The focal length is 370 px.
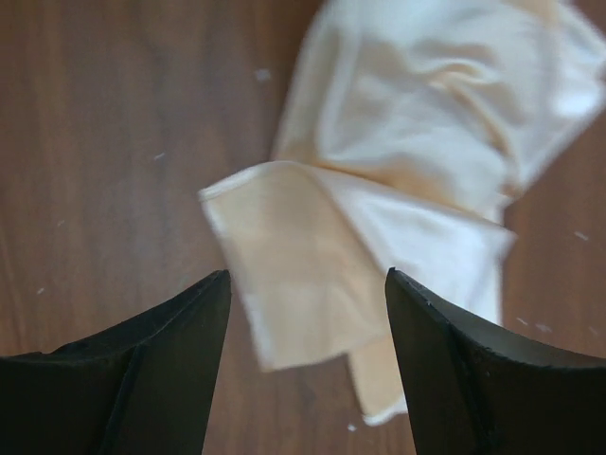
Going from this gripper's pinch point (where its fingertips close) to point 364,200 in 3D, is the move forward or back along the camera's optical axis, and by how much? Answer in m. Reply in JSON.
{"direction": "forward", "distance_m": 0.087}

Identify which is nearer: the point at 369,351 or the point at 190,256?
the point at 190,256

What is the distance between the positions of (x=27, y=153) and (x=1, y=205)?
0.038m

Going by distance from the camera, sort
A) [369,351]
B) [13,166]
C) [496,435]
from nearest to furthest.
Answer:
[496,435]
[13,166]
[369,351]

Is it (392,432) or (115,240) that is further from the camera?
(392,432)

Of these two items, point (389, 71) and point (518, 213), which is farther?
point (518, 213)

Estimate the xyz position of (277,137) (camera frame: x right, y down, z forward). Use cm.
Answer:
(-2.3, -6.6, 25.7)

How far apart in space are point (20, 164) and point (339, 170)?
0.205 meters

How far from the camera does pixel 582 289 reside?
312 millimetres

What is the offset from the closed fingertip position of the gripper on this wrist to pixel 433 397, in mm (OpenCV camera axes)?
(32, 24, -56)

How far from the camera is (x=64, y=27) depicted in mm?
229

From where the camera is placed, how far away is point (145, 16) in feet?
0.769

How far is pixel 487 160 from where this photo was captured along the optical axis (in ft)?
0.798

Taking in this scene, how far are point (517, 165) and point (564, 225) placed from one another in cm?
8.6

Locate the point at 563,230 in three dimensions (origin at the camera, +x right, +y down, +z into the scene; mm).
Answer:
(207, -2, 301)

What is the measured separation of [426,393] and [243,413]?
0.737ft

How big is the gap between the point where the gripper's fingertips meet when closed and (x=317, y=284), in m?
0.112

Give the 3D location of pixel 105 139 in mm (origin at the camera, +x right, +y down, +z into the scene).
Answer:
(-134, -61, 242)

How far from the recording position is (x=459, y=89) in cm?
25.9

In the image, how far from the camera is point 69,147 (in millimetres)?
239

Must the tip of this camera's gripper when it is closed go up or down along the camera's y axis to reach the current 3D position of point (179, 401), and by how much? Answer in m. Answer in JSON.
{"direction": "down", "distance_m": 0.024}

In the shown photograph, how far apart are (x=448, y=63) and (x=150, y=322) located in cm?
25.5

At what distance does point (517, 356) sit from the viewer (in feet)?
0.212

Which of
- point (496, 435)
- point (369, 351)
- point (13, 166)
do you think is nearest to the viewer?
point (496, 435)

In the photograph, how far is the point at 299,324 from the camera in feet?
0.854

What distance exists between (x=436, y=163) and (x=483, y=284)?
0.324 feet

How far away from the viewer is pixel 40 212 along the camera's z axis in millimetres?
243
